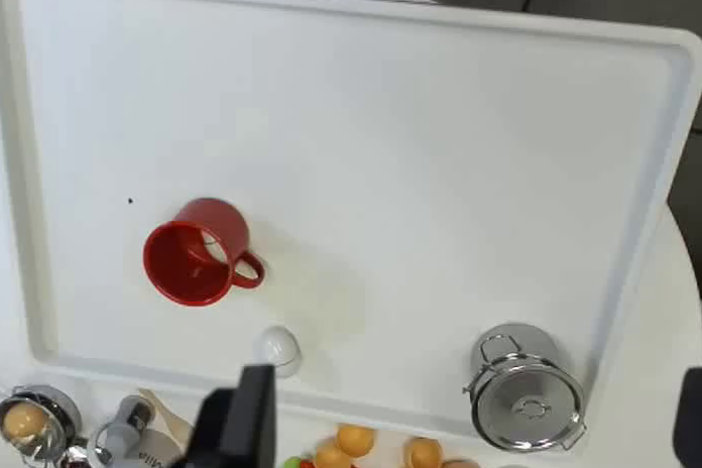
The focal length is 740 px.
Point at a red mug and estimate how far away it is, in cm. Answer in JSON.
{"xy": [197, 264], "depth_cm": 76.7}
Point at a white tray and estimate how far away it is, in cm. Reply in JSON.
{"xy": [393, 149], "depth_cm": 69.3}
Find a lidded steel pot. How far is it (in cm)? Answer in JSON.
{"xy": [530, 404], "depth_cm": 69.3}
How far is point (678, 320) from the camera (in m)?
0.731
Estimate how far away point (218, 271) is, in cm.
76.7
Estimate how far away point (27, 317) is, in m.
0.852
